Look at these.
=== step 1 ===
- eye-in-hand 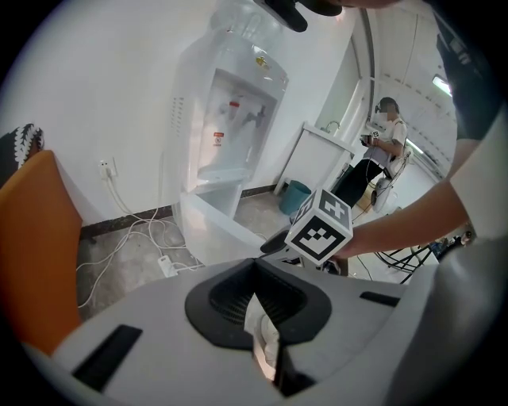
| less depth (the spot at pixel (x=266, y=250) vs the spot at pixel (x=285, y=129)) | The spot at pixel (x=266, y=250) |
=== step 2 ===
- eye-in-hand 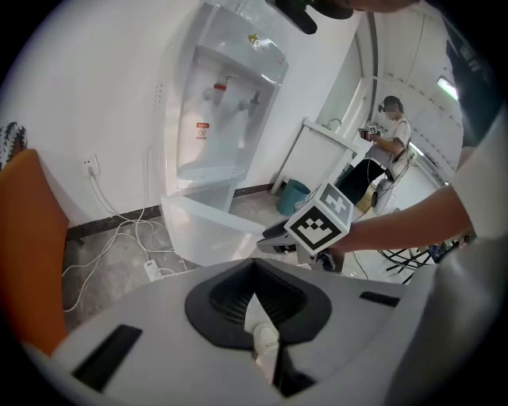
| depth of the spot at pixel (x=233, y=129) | 32.7 centimetres |
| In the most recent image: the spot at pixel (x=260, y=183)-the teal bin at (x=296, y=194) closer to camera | The teal bin at (x=296, y=194) |
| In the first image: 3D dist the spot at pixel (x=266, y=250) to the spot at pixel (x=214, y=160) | 31.8 centimetres |
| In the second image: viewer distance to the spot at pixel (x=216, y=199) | 59.5 centimetres |
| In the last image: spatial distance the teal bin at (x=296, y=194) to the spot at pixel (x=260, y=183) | 37.2 centimetres |
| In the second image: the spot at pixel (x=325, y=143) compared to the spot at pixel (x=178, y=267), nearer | The spot at pixel (x=178, y=267) |
